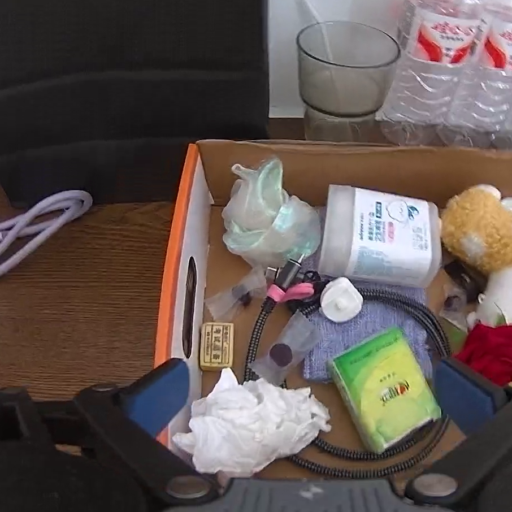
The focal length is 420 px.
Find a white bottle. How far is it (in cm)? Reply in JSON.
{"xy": [380, 233], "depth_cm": 28.4}
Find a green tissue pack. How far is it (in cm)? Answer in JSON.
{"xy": [385, 386], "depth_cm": 24.3}
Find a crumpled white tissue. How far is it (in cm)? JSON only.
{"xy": [253, 420], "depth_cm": 21.4}
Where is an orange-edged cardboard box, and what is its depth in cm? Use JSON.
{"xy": [172, 276], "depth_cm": 22.9}
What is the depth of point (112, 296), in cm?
29.4
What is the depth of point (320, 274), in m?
0.30
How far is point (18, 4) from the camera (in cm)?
18.4
